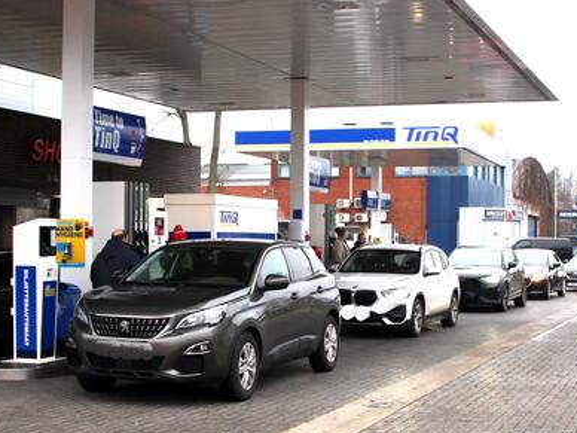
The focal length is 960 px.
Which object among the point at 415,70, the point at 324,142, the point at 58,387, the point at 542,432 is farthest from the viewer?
the point at 324,142

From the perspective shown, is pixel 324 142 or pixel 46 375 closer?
pixel 46 375

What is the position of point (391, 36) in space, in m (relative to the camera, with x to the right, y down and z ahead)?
(1.82, -3.16, 16.88)

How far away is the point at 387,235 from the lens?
3721 centimetres

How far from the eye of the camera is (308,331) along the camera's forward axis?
11580mm

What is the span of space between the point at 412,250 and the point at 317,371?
5848mm

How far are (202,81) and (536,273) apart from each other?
1119 centimetres

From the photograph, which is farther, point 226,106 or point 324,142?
point 324,142

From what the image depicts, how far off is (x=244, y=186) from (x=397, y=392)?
46319 millimetres

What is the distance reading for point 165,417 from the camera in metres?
9.11

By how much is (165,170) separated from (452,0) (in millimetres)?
13490

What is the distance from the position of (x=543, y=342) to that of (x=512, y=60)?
5.74 m

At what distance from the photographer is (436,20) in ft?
50.3

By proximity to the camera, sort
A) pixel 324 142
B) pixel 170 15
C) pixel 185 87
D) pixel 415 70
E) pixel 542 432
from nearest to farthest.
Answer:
pixel 542 432, pixel 170 15, pixel 415 70, pixel 185 87, pixel 324 142

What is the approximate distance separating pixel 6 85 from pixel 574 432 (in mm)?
18625

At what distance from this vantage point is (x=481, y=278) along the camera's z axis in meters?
22.2

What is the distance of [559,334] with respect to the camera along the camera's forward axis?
1703 centimetres

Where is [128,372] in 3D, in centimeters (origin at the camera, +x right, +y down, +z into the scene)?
(-155, 153, 956)

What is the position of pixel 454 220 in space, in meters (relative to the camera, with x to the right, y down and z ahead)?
(9.11, 0.24, 52.35)

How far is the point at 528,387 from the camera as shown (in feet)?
35.5

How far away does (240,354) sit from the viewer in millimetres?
9835

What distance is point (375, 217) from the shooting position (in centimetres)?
3629

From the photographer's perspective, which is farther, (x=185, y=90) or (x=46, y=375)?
(x=185, y=90)
